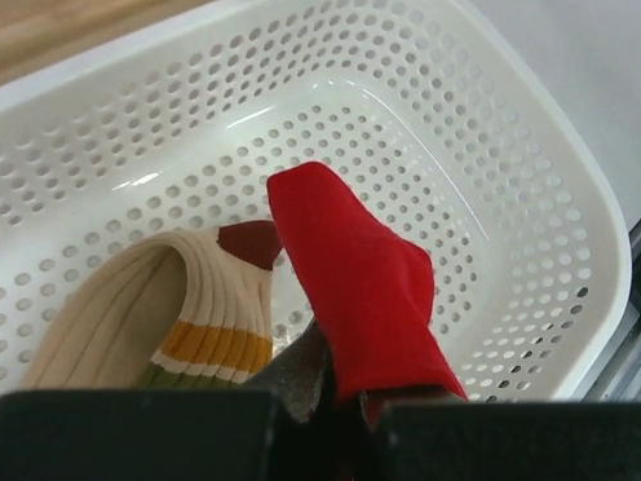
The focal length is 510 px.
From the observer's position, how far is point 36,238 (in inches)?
9.91

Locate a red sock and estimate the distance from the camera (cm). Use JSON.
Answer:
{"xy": [359, 270], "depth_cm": 10.2}

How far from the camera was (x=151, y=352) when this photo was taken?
242 millimetres

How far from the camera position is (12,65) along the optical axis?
0.238m

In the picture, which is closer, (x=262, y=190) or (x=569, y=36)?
(x=262, y=190)

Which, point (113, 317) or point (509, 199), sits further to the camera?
point (509, 199)

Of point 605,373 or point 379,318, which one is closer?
point 379,318

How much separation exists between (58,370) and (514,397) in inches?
8.44

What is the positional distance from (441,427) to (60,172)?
244 millimetres

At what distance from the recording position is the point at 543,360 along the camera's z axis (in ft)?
0.848

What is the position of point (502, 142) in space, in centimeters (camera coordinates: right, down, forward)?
(11.3, -6.1, 30.8)

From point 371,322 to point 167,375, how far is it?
0.499ft

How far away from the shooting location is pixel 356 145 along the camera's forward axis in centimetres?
32.8

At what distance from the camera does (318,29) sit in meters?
0.285

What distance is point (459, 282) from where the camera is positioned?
32.4cm

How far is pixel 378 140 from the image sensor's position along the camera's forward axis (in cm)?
33.5

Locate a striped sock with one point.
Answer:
(172, 316)

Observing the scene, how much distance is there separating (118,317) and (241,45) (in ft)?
0.470

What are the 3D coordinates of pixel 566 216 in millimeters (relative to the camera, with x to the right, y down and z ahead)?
(147, -14, 294)
